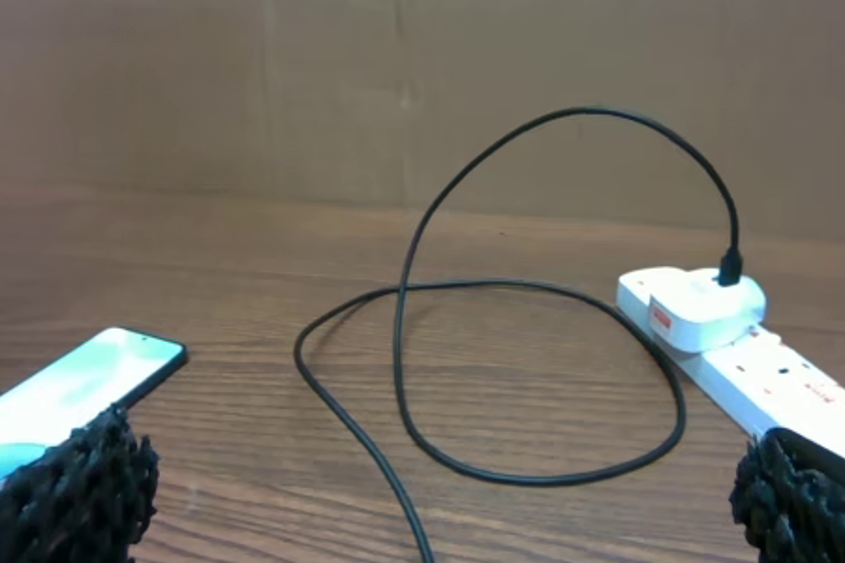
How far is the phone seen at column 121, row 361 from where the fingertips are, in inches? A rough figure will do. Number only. 15
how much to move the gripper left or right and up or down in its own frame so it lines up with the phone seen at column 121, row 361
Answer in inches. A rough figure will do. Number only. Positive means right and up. -9, -7
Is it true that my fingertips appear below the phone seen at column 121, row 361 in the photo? yes
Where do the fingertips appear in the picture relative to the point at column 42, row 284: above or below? below
